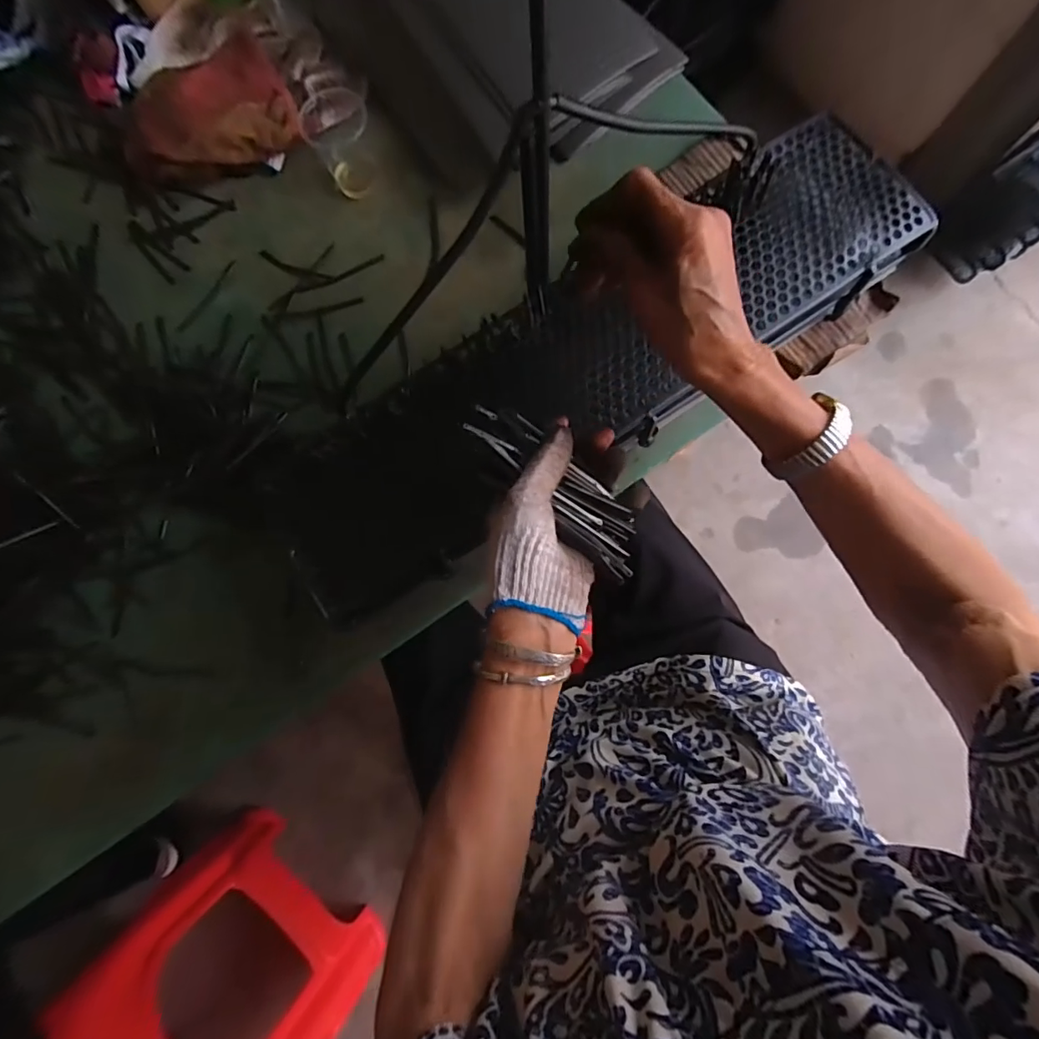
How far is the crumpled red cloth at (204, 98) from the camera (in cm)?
54.5
